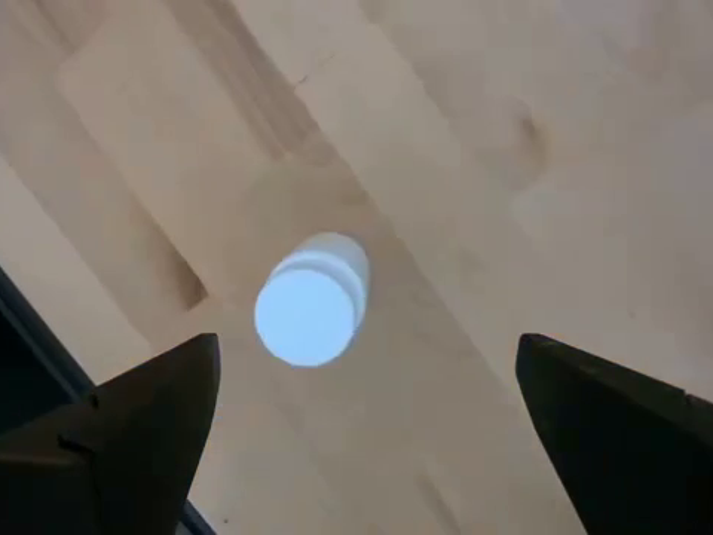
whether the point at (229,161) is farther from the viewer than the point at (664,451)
Yes.

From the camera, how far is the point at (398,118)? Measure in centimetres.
22 cm.

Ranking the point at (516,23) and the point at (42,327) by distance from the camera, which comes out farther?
The point at (42,327).

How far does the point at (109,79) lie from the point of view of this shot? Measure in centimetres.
22 cm.

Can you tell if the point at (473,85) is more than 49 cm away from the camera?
No.

